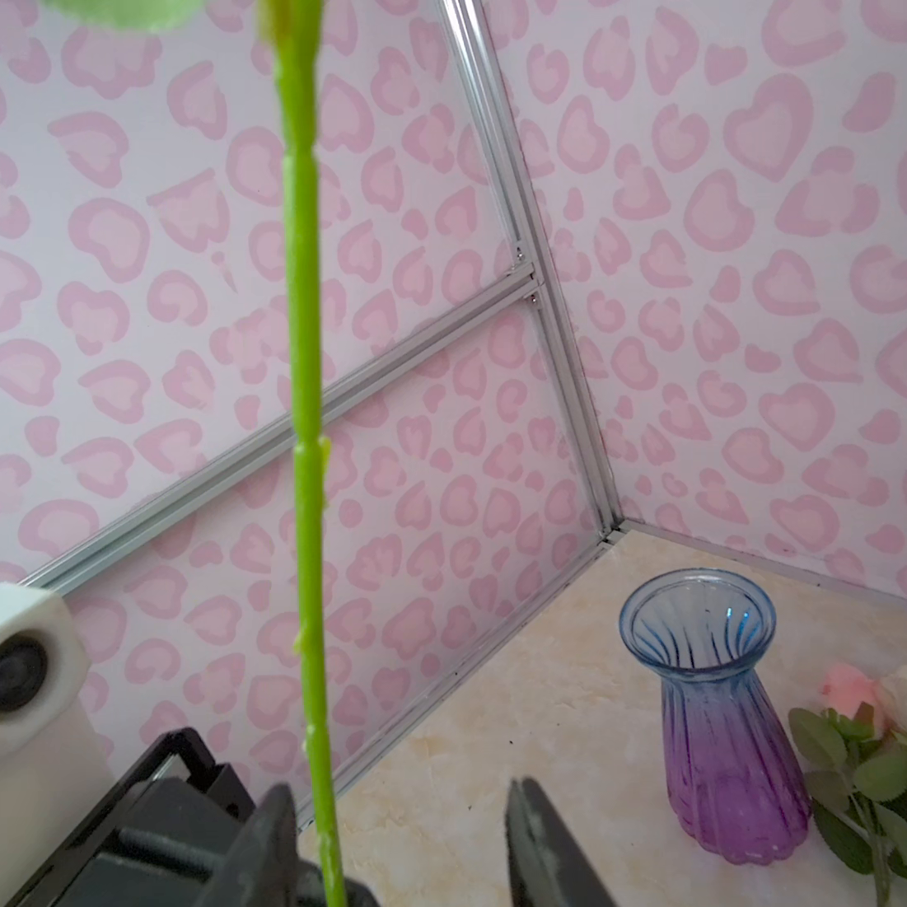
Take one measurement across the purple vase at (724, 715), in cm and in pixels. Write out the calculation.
Actual span ≈ 22.7 cm
Opposite edges: (682, 570), (768, 862)
Apparent span = √((768 − 682)² + (862 − 570)²) = 304 px
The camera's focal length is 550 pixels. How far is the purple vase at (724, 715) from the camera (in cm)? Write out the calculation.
Depth = focal length × actual span / apparent span = 550 × 22.7 / 304 = 41.1 cm
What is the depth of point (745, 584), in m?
0.400
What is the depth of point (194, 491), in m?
0.598
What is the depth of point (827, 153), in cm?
46.1
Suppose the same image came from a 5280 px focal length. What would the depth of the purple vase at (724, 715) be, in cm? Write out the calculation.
Depth = focal length × actual span / apparent span = 5280 × 22.7 / 304 = 394.3 cm
